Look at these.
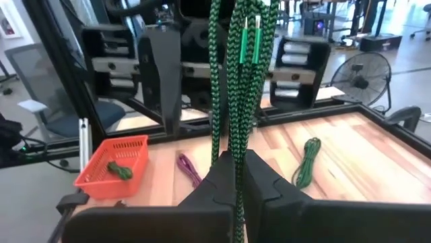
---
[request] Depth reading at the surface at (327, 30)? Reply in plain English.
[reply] The distance between the lens and the surface at (327, 30) is 13.8ft.
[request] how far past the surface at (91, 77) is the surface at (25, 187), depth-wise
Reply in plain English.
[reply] With the surface at (91, 77) set to zero depth, the surface at (25, 187) sits at 4.9ft.
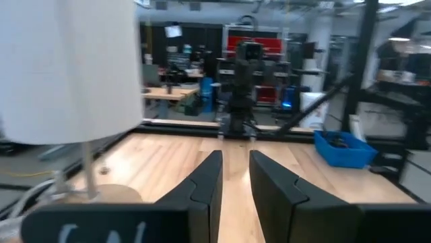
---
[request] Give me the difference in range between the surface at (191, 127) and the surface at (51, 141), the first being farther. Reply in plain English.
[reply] In this image, the surface at (191, 127) is behind the surface at (51, 141) by roughly 1.9ft.
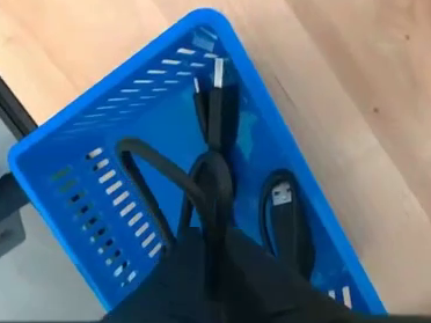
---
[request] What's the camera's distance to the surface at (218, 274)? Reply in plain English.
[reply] From the lens, the surface at (218, 274) is about 0.3ft away.
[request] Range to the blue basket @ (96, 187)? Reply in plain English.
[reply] The depth of the blue basket @ (96, 187) is 0.6ft.
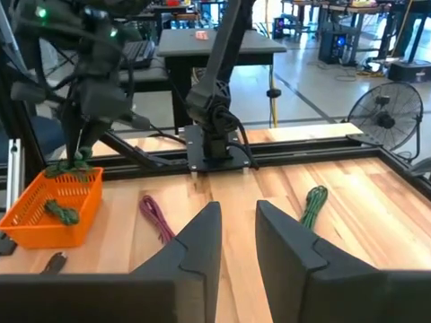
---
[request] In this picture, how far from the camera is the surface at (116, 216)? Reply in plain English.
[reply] In this image, the depth of the surface at (116, 216) is roughly 1.6ft.
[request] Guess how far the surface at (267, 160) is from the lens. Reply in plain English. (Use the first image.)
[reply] Seen from the camera, the surface at (267, 160) lies at a depth of 1.6ft.
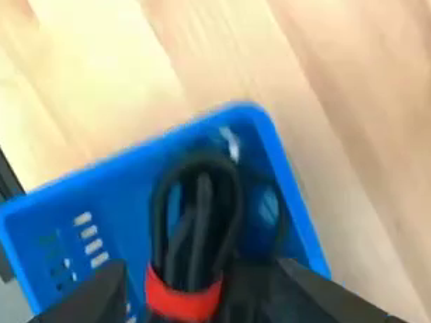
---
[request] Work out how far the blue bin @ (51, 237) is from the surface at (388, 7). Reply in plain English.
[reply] Between the blue bin @ (51, 237) and the surface at (388, 7), the distance is 0.5ft.
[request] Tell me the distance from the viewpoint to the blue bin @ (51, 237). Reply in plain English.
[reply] The blue bin @ (51, 237) appears at a camera distance of 0.6ft.
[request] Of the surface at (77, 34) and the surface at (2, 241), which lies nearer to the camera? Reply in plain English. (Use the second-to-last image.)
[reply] Looking at the surface at (77, 34) and the surface at (2, 241), what sits nearer the lens is the surface at (77, 34).
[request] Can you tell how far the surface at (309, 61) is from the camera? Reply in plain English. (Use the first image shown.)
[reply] The surface at (309, 61) sits 0.6ft from the camera.
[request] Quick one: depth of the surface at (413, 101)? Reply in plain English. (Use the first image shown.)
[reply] The camera is separated from the surface at (413, 101) by 7.5ft.
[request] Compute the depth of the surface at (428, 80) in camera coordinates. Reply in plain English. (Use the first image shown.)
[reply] The depth of the surface at (428, 80) is 8.7ft.
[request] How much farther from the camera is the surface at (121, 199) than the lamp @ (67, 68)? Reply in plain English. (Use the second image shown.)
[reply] The depth offset of the surface at (121, 199) relative to the lamp @ (67, 68) is 0.5ft.
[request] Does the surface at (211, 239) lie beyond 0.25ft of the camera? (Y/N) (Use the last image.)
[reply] Y.
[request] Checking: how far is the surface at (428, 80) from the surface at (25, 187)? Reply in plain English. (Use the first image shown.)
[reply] A string stretched from the surface at (428, 80) to the surface at (25, 187) would measure 14.1ft.
